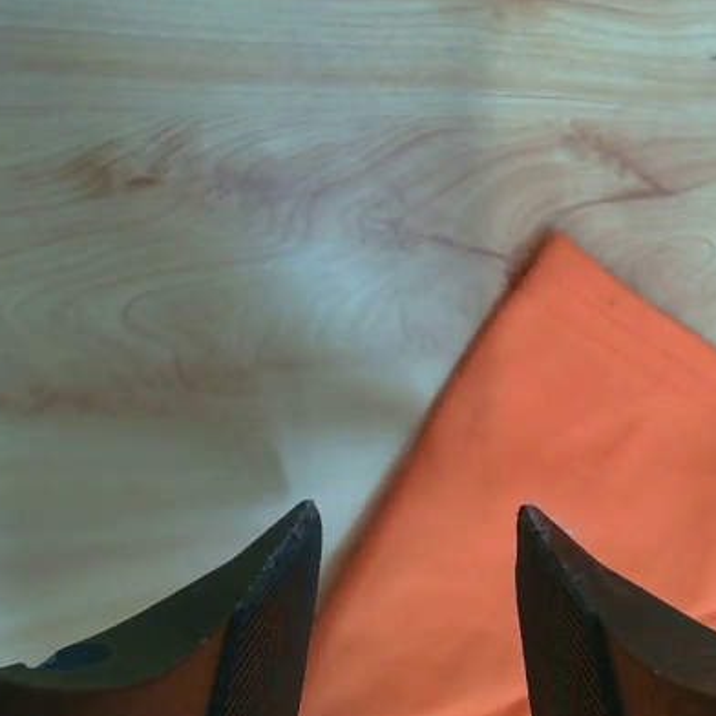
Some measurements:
lateral correction for the orange cloth near <589, 411>:
Right.
approach-axis distance from the fingertips to the orange cloth near <589, 411>:
0.043 m.
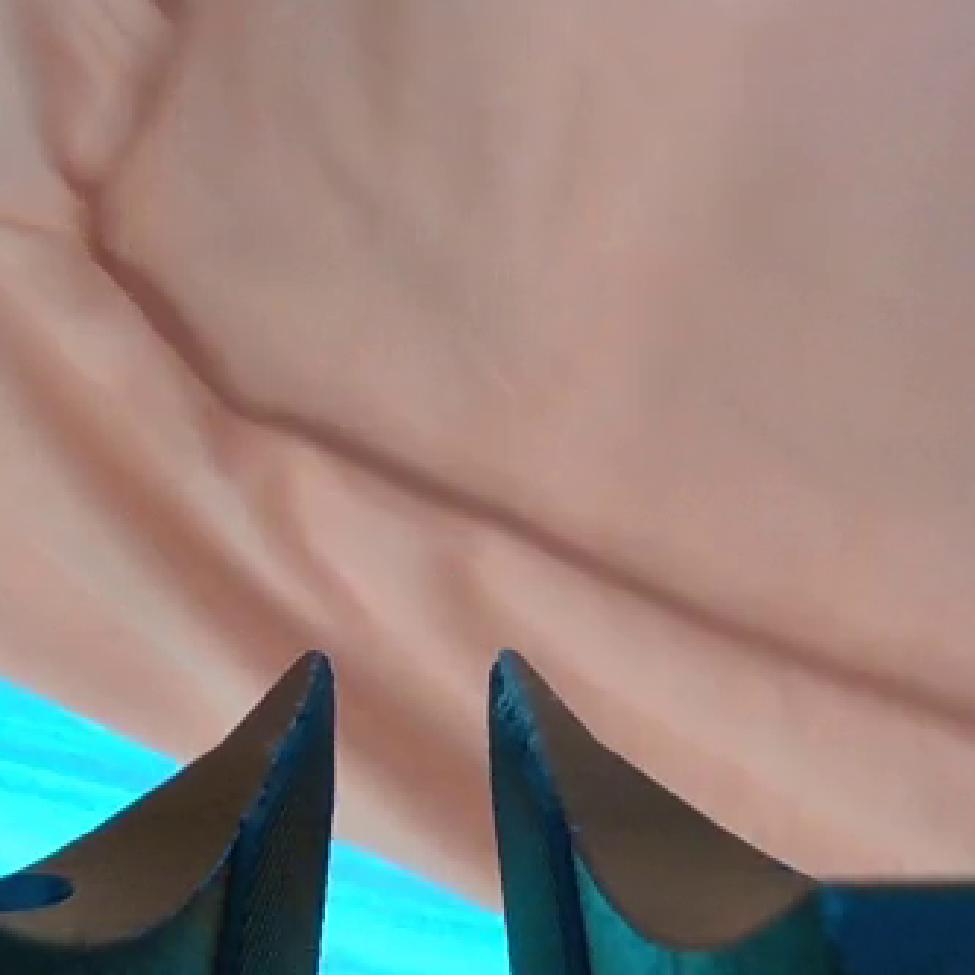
lateral correction for the orange cloth near <768, 279>:
Right.
approach-axis distance from the fingertips to the orange cloth near <768, 279>:
0.118 m.
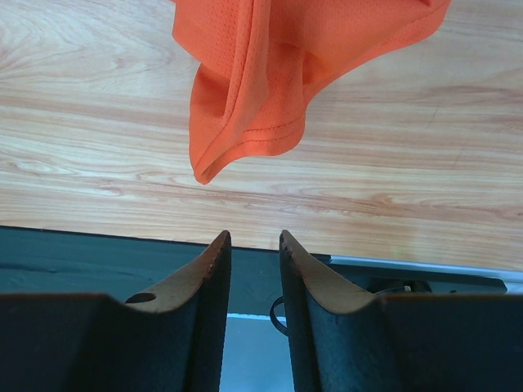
approach-axis distance from the fingertips to the orange cloth near <255, 112>:
0.021 m.
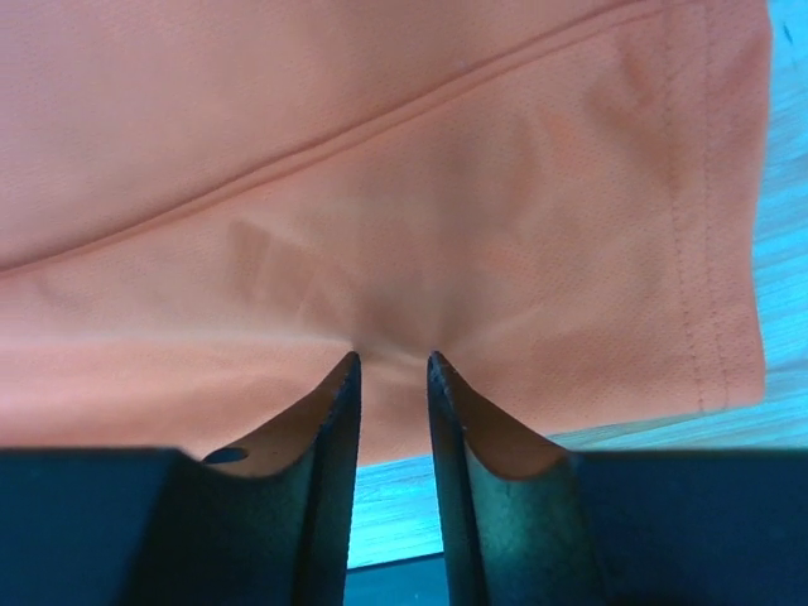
approach-axis distance from the fingertips to the orange cloth near <254, 190>:
0.019 m.
